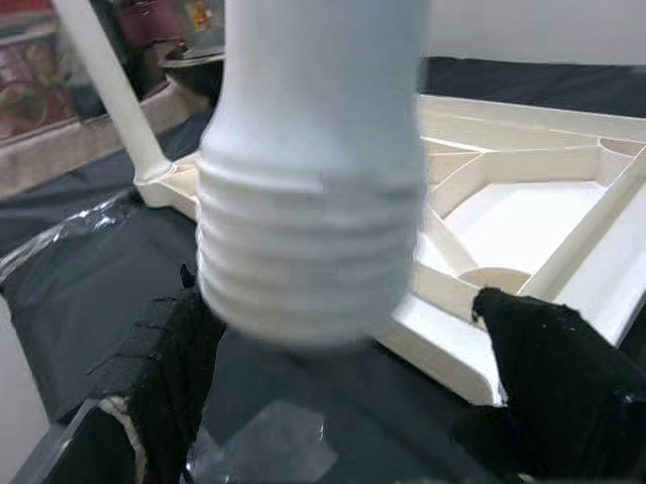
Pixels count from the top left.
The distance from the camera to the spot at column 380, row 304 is 3.1 in.
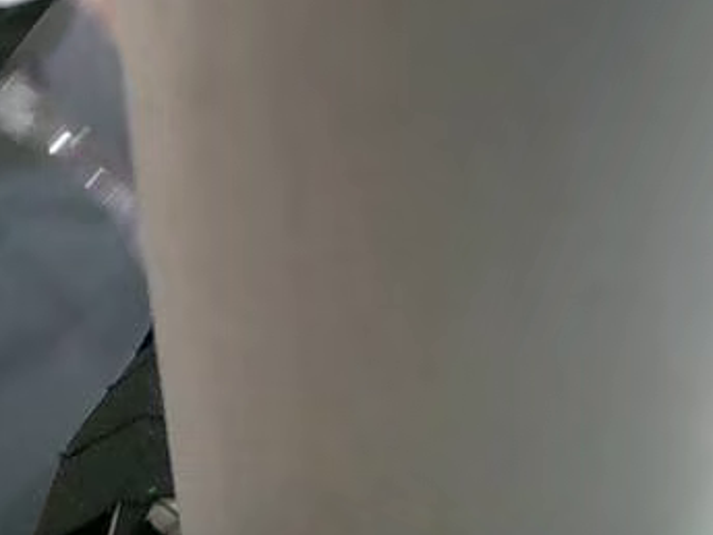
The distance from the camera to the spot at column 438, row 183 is 1.7 in.
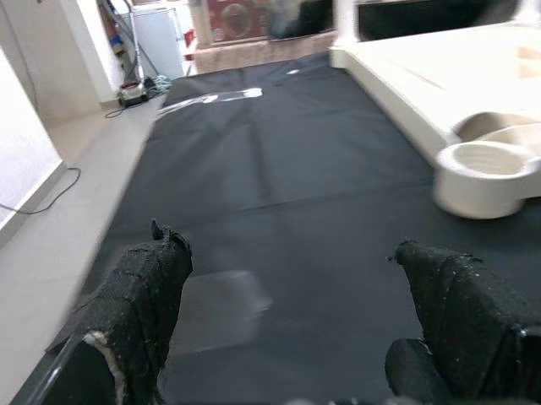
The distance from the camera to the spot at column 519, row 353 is 2.3 in.
